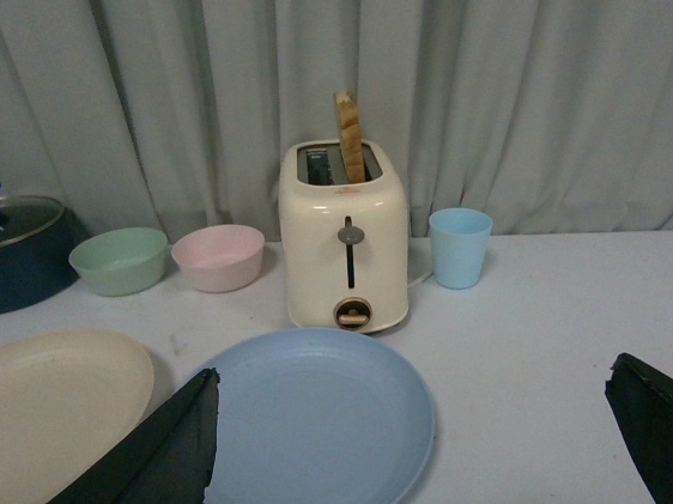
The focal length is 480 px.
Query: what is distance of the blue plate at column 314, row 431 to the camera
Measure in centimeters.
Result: 40.3 cm
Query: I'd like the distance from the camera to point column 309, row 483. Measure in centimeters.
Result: 35.9 cm
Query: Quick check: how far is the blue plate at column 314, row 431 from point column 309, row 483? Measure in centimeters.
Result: 5.0 cm
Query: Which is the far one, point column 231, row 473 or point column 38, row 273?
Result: Point column 38, row 273
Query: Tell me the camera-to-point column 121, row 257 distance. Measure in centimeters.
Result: 67.0 cm
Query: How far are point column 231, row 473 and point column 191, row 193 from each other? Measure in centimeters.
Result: 41.3 cm
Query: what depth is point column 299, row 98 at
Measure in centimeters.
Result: 59.1 cm
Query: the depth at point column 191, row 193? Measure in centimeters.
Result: 67.2 cm
